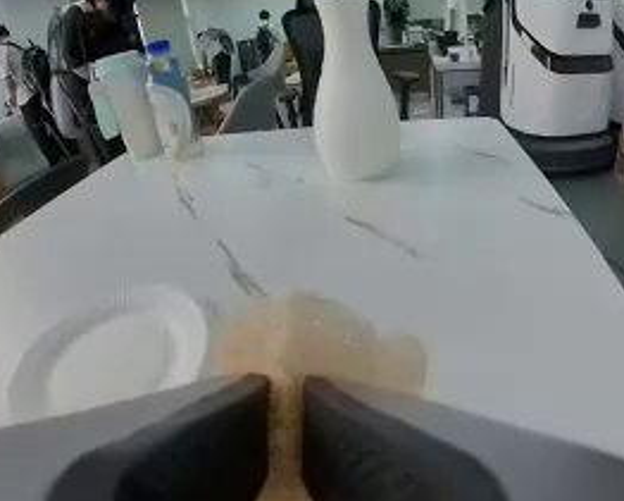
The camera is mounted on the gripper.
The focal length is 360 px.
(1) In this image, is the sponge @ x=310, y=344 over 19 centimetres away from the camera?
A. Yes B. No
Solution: B
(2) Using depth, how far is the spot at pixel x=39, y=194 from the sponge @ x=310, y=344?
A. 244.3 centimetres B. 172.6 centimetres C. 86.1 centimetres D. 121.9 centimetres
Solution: D
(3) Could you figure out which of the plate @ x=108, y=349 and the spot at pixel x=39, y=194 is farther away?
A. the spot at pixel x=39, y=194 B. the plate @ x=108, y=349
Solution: A
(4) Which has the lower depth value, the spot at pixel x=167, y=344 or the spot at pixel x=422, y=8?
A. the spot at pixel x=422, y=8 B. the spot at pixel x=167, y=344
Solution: B
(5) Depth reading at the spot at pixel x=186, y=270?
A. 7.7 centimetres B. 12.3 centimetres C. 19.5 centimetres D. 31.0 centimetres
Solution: D
